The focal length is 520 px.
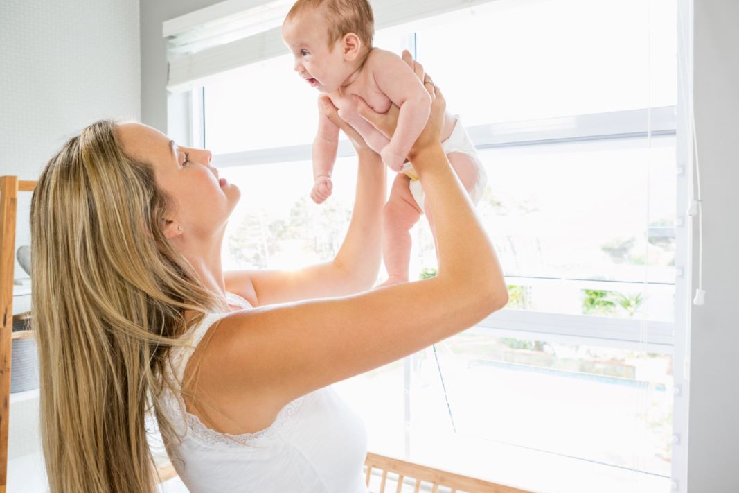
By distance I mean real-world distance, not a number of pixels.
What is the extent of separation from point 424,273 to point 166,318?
1.44 m

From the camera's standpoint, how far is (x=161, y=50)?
2.86m

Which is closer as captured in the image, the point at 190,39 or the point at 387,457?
the point at 387,457

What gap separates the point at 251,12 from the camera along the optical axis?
245cm

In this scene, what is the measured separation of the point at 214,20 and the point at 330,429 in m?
2.30

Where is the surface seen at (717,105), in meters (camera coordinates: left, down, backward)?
(-0.89, -0.36, -1.33)

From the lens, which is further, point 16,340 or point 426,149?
point 16,340

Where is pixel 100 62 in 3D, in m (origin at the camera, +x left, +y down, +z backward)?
(1.42, -0.97, -2.79)

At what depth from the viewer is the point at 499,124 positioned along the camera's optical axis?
1850 millimetres

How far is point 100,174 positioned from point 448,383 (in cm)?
166

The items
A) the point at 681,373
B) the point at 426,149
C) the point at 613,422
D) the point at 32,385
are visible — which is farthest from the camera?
the point at 32,385

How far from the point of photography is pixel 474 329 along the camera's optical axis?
199 cm

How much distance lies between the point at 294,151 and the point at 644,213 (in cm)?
153

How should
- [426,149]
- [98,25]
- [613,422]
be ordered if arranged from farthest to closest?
[98,25] > [613,422] > [426,149]

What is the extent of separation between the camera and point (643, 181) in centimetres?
166

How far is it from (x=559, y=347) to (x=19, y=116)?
256cm

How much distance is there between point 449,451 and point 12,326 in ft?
5.77

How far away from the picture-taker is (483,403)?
2050mm

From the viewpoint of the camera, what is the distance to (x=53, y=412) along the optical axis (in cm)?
84

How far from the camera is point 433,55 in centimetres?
213

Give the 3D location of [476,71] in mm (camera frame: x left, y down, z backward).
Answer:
(-408, -663, -1983)

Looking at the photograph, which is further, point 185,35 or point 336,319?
point 185,35

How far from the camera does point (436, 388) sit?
7.10 feet
